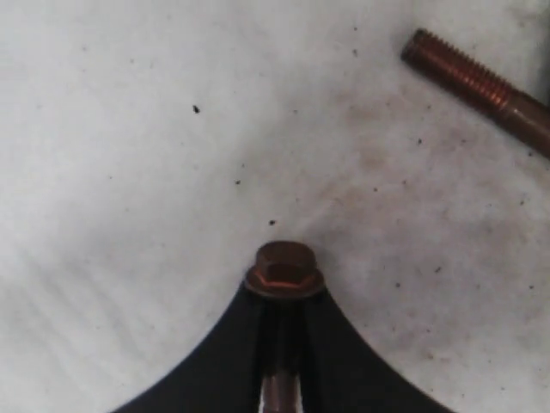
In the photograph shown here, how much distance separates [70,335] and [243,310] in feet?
0.23

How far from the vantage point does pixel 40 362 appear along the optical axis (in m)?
0.14

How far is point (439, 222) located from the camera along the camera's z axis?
0.12m

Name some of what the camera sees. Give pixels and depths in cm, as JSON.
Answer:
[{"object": "copper bolt", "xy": [284, 271], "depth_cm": 11.2}, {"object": "threaded shaft", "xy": [482, 85], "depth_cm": 10.6}]

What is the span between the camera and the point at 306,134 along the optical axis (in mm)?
118

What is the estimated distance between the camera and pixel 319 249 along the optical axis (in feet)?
0.41

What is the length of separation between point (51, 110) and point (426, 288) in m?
0.12

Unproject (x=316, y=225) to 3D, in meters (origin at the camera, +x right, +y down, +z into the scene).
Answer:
(0.012, 0.011, 0.123)

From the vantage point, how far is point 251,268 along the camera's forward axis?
0.388ft

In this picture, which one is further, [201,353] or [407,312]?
[407,312]

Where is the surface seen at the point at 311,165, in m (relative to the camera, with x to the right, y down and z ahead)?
(0.010, -0.006, 0.120)

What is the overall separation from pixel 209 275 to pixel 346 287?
0.04m

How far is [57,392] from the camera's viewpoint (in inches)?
5.39

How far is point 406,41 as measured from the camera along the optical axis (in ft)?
0.37

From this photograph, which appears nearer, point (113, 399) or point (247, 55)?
point (247, 55)

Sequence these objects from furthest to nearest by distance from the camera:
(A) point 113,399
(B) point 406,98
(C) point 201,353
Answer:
(A) point 113,399, (B) point 406,98, (C) point 201,353

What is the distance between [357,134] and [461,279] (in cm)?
5.2

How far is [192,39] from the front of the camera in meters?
0.12
